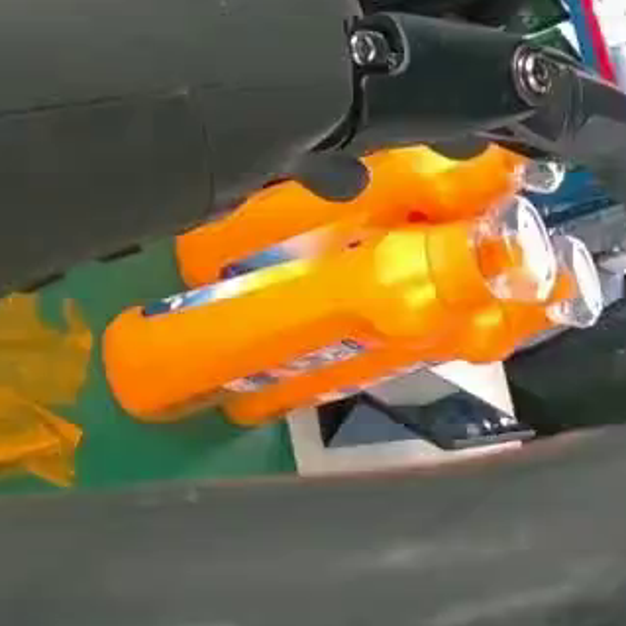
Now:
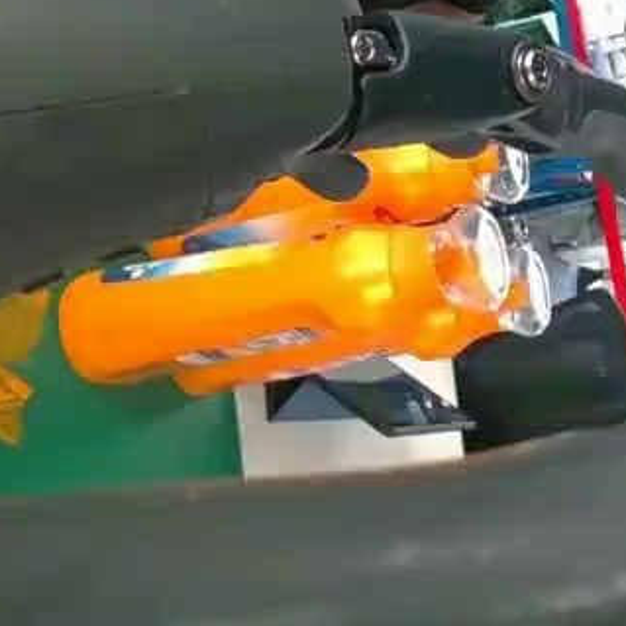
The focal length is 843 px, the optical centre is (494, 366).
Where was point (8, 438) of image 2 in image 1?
[61, 482]
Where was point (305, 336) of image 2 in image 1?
[351, 349]
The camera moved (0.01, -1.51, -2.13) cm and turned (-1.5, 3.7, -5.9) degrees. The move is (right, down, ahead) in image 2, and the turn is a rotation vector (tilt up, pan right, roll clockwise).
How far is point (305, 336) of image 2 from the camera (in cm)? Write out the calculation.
Same point in image 1: (351, 349)
Lens distortion: small
Without the rotation = (351, 349) rotated by (1.5, -3.7, 5.9) degrees = (298, 309)
Disparity in y = 309 - 336 = -27 px
Pixels from centre = 309 - 366 = -57 px
Depth = (focal length × move down - pixels from centre × move ahead) / disparity = (843 × (-1.51) - (-57) × (-2.13)) / (-27) = (-1272.93 - 121.41) / (-27) = -1394.34 / (-27) = 51.6 cm
